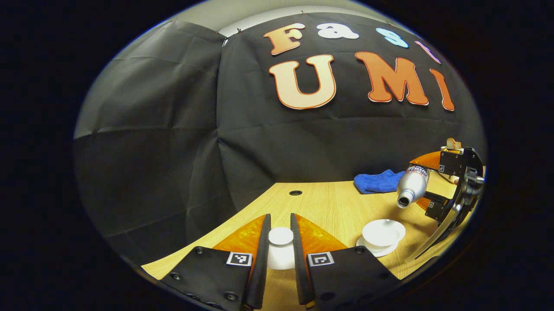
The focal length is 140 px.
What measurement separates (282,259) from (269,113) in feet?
2.19

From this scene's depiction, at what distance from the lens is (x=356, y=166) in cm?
56.8

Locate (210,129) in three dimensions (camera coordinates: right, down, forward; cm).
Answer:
(-33.7, -16.1, 63.0)

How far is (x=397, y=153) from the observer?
0.47 m

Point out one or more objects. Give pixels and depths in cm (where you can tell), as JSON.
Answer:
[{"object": "blue cloth", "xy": [377, 181], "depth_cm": 45.7}, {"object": "silver water bottle", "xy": [411, 185]}, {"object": "table", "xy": [328, 207], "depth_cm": 40.2}, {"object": "white teacup lid", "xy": [280, 246], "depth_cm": 8.9}]

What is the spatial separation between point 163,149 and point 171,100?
0.23m

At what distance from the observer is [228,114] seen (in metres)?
0.68

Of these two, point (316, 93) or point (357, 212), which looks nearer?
point (357, 212)

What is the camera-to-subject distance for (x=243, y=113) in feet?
2.19

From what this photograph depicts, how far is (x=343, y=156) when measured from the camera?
0.58 meters

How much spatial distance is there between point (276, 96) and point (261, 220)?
2.106 ft

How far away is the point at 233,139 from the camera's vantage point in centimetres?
69.7

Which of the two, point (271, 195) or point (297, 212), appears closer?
point (297, 212)

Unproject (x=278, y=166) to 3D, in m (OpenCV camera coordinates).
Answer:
(0.002, 0.049, 0.709)

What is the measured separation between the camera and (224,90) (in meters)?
0.65

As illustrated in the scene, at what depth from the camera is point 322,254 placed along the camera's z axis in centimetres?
6.3

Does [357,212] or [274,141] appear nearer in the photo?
[357,212]

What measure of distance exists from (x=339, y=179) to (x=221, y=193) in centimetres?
61.6
